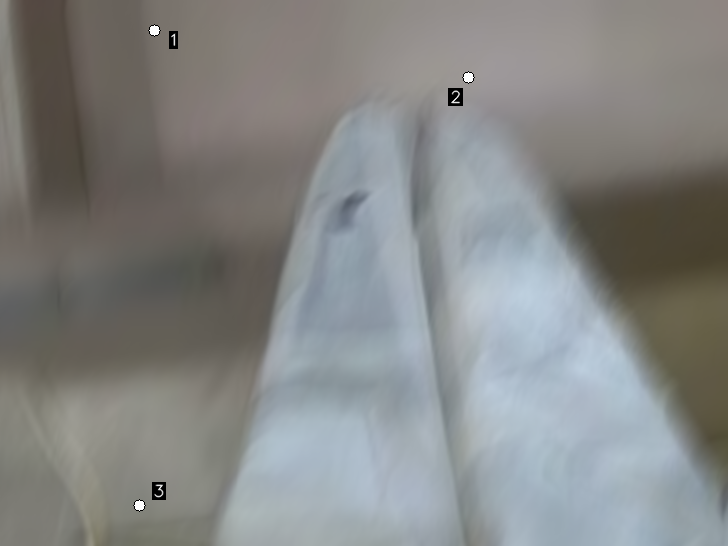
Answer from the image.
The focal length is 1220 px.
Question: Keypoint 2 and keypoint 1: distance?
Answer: Approximately 129 millimetres

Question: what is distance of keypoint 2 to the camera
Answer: Approximately 491 millimetres

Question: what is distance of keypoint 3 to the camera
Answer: Approximately 685 millimetres

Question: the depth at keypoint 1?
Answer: Approximately 487 millimetres

